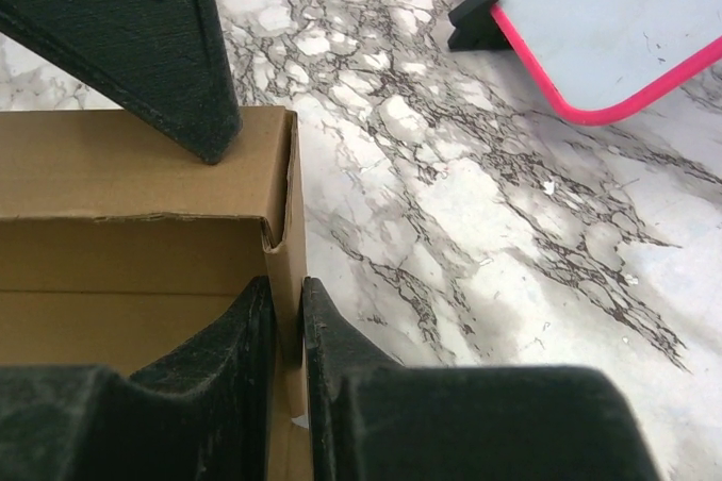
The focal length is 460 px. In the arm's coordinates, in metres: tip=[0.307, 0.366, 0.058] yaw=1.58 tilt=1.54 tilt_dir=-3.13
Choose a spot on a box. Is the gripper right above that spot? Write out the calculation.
Box: pixel (55, 244)
Going straight down, the gripper lands at: (288, 286)
Error right in the image ≈ -0.088 m
Error up in the image ≈ 0.024 m
Image right, in the arm's axes = (cos(yaw), sin(yaw)) = (cos(1.58), sin(1.58)) = (-0.009, 1.000)
Image up, in the arm's axes = (-sin(yaw), cos(yaw)) = (-1.000, -0.009)
Move = error right · image right + error up · image up = -0.088 · (-0.009, 1.000) + 0.024 · (-1.000, -0.009) = (-0.023, -0.088) m
Target = tip + move = (0.307, 0.366) + (-0.023, -0.088) = (0.284, 0.278) m
Distance to move = √((-0.023)² + (-0.088)²) = 0.091 m
Lined up (within 0.02 m)? 0.091 ≥ 0.02, so no
